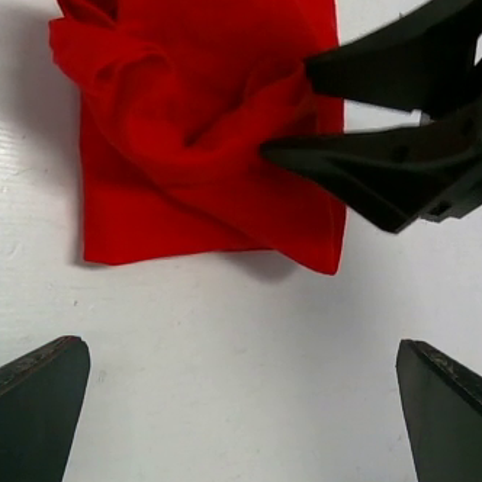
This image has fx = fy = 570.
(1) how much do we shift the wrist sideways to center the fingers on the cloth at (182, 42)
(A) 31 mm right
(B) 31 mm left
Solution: (B)
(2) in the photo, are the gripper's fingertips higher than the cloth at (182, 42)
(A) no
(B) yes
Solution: (A)
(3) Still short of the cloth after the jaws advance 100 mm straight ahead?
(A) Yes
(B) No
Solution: (A)
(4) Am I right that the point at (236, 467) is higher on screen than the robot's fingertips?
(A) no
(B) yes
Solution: (A)
